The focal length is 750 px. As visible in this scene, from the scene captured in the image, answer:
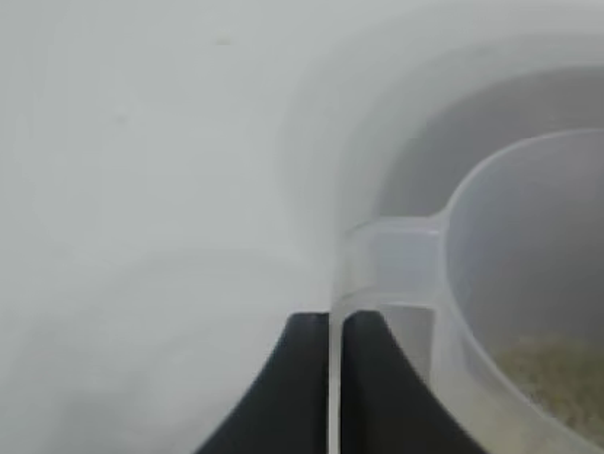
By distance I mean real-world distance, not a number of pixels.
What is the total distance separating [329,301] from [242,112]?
91 mm

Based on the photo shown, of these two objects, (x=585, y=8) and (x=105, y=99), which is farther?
(x=585, y=8)

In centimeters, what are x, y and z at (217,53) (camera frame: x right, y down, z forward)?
(-3.3, -6.9, 29.6)

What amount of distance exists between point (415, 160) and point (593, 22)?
0.13 meters

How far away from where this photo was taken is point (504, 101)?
28.3cm

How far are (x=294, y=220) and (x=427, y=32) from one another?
0.409 ft

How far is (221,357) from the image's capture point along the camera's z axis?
0.20 m

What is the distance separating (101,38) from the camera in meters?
0.30

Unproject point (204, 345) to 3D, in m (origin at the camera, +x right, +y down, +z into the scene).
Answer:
(-0.026, 0.031, 0.204)

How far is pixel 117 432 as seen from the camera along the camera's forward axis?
0.612 feet

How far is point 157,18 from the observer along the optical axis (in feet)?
1.02

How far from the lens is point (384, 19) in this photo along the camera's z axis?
319 mm

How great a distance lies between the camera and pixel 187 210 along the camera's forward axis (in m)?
0.24

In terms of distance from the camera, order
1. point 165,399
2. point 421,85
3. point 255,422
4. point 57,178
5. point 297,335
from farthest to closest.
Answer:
point 421,85 → point 57,178 → point 165,399 → point 297,335 → point 255,422

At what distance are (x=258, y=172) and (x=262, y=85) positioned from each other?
48 millimetres

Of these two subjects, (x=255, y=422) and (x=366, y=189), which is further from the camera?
(x=366, y=189)

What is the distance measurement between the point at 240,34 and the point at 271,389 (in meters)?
0.23

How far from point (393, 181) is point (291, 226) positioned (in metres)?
0.04

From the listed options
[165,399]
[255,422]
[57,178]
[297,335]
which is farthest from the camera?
[57,178]

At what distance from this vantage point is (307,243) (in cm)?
22.9

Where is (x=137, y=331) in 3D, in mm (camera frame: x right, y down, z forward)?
(-44, 28, 206)

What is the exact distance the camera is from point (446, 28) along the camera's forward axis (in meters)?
0.32

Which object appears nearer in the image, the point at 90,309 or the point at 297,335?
the point at 297,335
